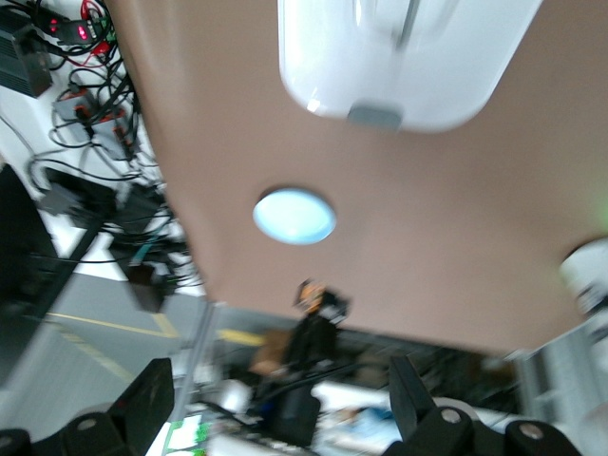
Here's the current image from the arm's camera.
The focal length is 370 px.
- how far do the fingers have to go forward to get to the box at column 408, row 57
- Roughly 0.239 m
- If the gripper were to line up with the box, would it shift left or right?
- Right
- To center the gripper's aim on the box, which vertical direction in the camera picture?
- Up
